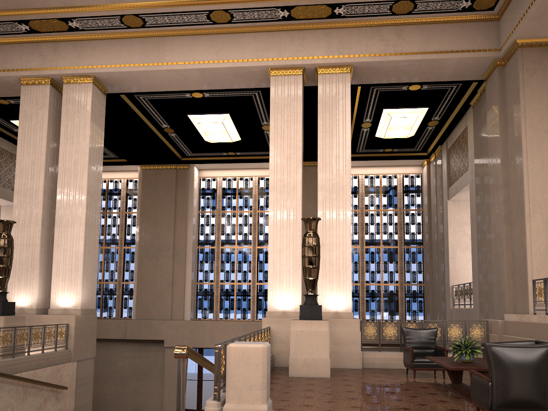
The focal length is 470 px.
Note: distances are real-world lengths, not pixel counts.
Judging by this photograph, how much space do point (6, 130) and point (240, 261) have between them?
8.57 metres

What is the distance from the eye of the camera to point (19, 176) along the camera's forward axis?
35.6ft

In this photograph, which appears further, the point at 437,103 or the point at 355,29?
the point at 437,103

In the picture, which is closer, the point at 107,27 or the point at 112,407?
the point at 107,27

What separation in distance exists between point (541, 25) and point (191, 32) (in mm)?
6986

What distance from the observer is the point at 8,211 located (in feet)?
52.1

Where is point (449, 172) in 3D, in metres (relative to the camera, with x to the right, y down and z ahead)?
(5.34, -0.99, 14.63)

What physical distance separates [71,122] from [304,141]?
6895 mm

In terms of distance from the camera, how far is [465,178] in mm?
12900

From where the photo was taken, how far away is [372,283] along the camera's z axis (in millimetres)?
16709

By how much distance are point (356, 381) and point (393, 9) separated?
741 centimetres

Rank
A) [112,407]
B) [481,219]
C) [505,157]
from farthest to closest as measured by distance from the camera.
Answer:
[112,407], [481,219], [505,157]

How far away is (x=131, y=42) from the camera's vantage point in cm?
1107

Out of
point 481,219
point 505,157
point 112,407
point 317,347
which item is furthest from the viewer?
point 112,407

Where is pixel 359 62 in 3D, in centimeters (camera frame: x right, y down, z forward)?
(180, -300, 1045)

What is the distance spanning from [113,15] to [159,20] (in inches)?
37.5

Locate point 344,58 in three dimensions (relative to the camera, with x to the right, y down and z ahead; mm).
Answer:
(1495, -3083, 10477)

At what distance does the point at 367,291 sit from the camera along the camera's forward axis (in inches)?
657

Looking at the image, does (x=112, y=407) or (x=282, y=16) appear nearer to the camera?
(x=282, y=16)

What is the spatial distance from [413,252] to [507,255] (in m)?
7.44

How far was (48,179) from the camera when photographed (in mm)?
10955

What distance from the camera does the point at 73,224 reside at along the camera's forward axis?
10482 millimetres

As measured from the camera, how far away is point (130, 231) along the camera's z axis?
18.0 meters
